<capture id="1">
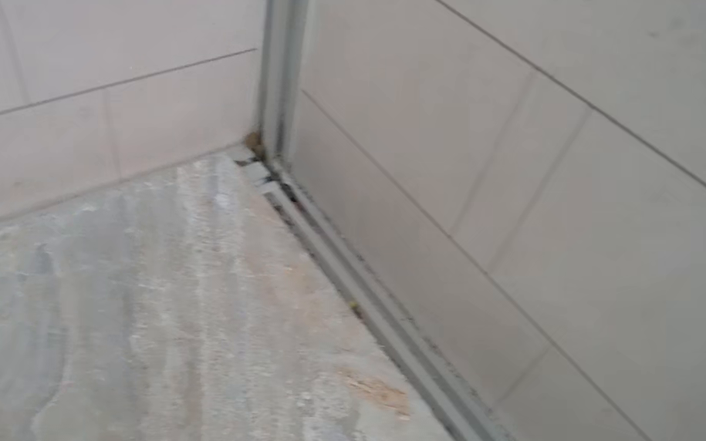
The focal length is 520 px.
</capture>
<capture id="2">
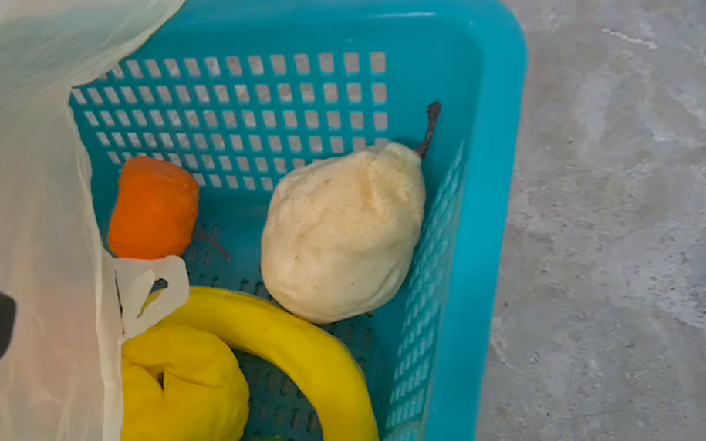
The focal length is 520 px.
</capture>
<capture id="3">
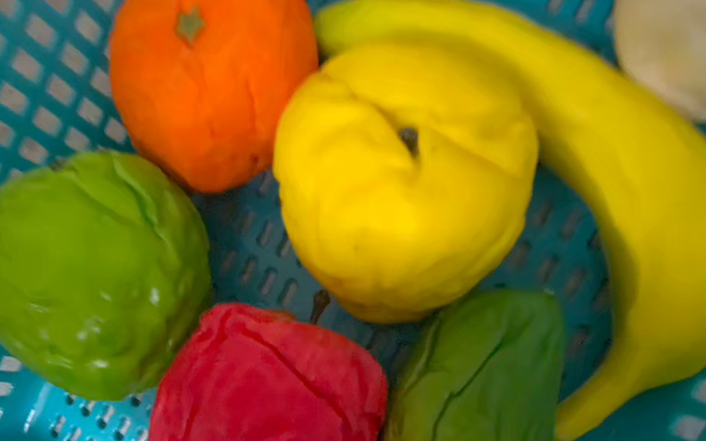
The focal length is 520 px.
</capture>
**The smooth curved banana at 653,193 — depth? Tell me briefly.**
Around 0.156 m.

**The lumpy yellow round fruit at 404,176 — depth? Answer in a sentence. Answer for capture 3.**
That's 0.135 m.

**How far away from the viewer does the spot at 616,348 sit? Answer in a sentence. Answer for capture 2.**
It's about 0.252 m away.

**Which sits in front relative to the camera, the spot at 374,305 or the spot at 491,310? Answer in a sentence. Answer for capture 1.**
The spot at 491,310 is nearer the lens.

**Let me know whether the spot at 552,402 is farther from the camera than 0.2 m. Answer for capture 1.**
yes

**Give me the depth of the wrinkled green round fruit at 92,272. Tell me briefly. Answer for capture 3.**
Estimated at 0.132 m.

